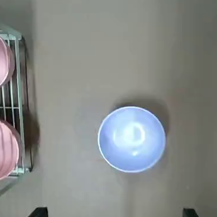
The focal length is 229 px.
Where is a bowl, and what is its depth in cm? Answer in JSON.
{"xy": [131, 138], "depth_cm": 51.0}
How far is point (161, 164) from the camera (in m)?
0.526
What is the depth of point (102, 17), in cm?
47.2
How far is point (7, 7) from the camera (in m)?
0.477
